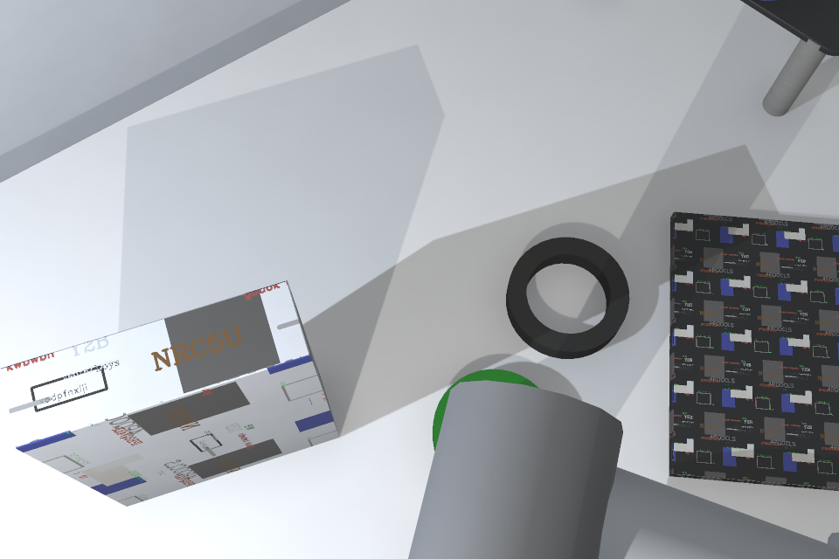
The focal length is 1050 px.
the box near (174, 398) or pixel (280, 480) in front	The box near (174, 398)
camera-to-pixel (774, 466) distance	35.6 inches
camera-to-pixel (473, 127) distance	40.6 inches
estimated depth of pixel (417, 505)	35.7 inches
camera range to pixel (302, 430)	33.7 inches
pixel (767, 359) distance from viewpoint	36.9 inches
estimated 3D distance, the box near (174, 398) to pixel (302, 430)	8.1 inches
